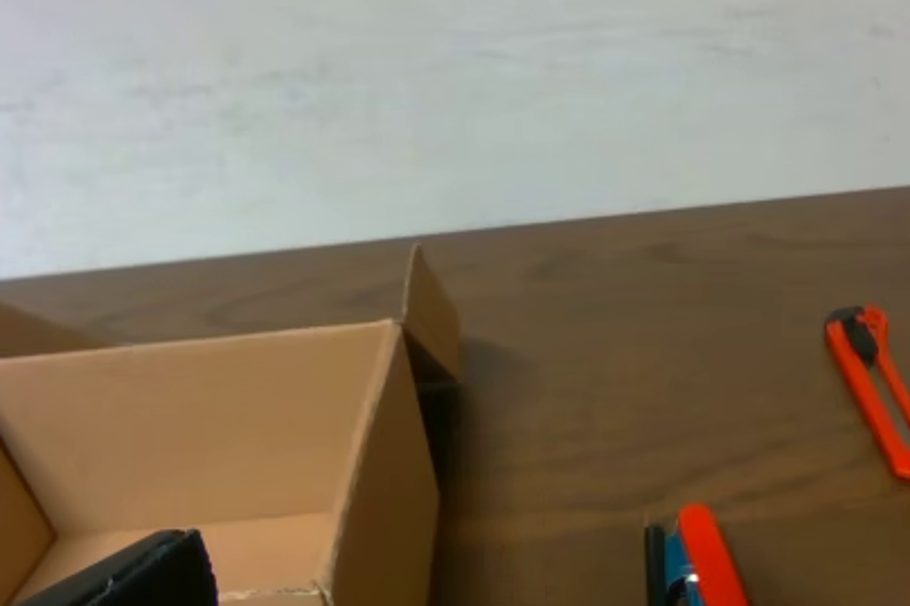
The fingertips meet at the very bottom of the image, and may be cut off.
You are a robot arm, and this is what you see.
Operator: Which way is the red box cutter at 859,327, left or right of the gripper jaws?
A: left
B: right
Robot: B: right
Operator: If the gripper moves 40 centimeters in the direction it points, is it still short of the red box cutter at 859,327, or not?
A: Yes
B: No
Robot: B: No
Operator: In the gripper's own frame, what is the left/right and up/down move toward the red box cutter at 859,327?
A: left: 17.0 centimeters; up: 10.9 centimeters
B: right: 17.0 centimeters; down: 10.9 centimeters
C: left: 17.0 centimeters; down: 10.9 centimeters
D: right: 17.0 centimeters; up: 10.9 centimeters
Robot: B: right: 17.0 centimeters; down: 10.9 centimeters
